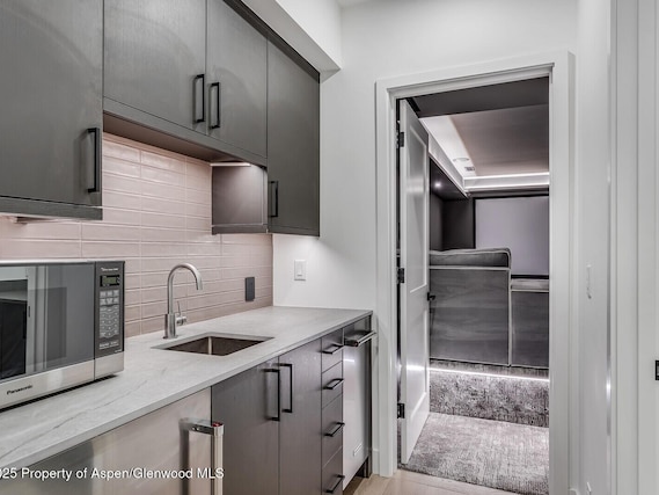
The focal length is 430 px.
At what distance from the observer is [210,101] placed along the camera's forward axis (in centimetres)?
159

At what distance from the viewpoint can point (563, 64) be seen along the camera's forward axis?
1.97m

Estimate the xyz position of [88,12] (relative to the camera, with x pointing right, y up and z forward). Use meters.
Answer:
(-0.62, 0.61, 1.13)

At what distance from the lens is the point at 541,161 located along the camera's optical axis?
603cm

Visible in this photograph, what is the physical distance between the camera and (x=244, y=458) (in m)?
1.28

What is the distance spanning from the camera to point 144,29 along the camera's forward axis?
1326 millimetres

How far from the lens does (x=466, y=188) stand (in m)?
7.68

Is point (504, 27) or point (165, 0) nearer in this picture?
point (165, 0)

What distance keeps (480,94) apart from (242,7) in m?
1.42

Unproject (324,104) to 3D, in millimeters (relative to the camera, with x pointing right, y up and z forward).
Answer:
(-25, 830, 2491)

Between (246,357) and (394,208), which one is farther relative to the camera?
(394,208)

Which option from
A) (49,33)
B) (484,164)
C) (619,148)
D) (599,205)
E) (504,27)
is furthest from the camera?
(484,164)

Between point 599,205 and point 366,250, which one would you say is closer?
point 599,205

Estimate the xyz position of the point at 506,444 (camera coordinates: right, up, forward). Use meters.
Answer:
(1.10, -1.23, 2.62)

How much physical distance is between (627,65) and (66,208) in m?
1.56

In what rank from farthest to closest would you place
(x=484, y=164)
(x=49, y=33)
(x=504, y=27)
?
(x=484, y=164) → (x=504, y=27) → (x=49, y=33)

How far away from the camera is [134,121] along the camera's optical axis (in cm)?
129

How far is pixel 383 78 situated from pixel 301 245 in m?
1.04

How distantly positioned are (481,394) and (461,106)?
2047mm

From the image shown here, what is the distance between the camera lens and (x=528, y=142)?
4866mm

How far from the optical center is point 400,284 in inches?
96.4

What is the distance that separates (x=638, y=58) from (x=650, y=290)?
66 cm

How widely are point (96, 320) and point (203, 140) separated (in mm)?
767
